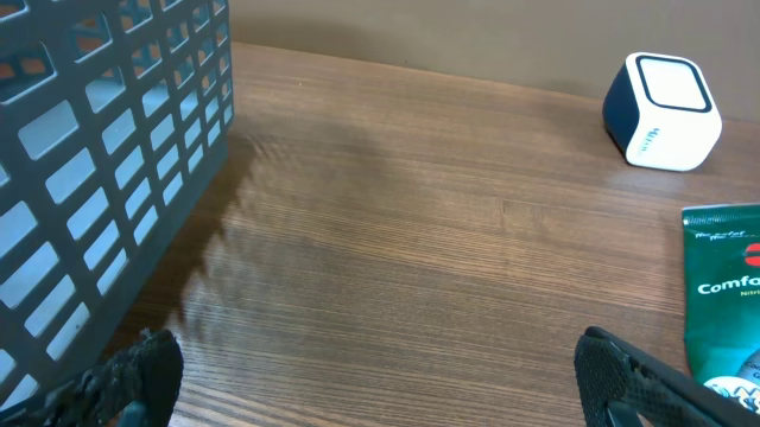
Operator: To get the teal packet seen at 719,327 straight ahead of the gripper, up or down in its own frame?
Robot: down
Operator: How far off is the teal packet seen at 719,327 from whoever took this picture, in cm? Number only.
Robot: 26.1
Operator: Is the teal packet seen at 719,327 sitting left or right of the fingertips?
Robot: right
